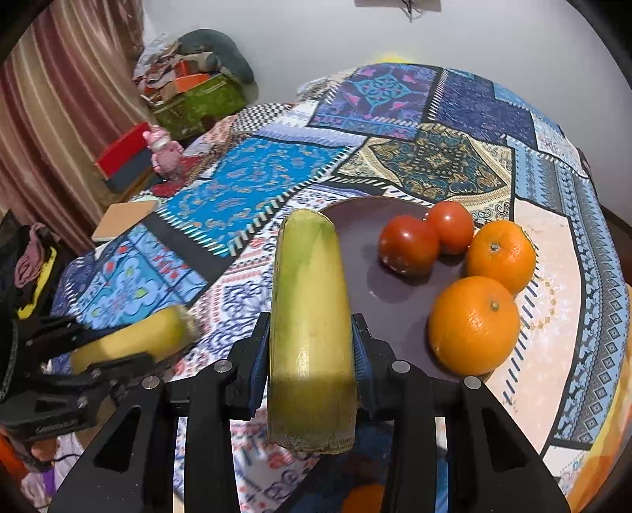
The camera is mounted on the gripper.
Is it the case that the surface at 370,316 is closer to the camera than the surface at 463,98?
Yes.

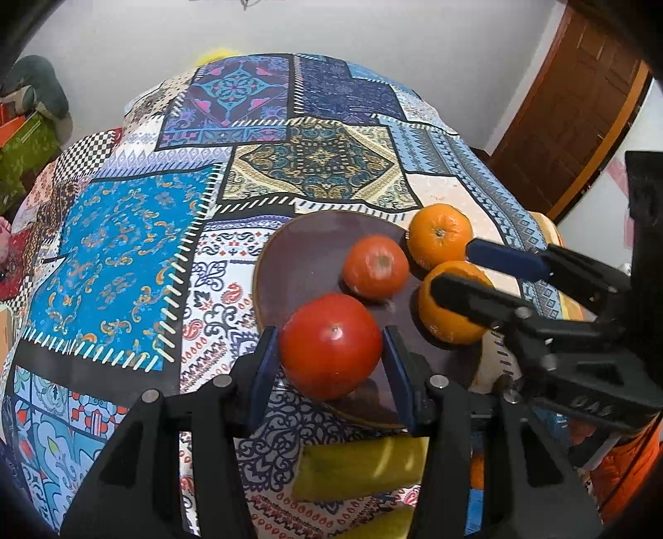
Is it the case that the surface at 515,155 is closer to the camera than the surface at 374,433?
No.

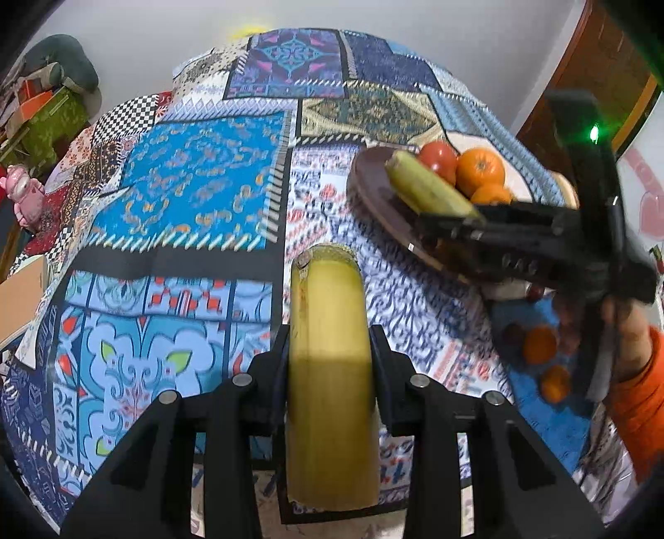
Is it the case that the surface at 491,81 is closer to the camera than the surface at 256,380?
No.

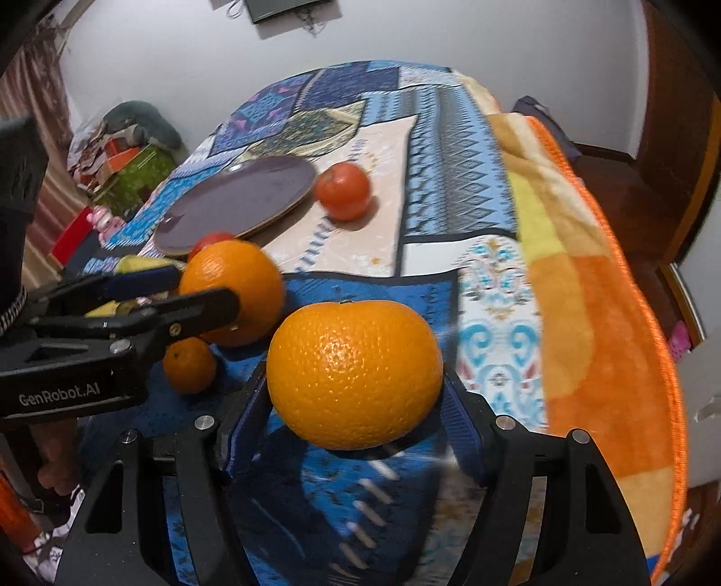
Is it the case that the surface at 284,228 is closer to the camera than the surface at 276,369?
No.

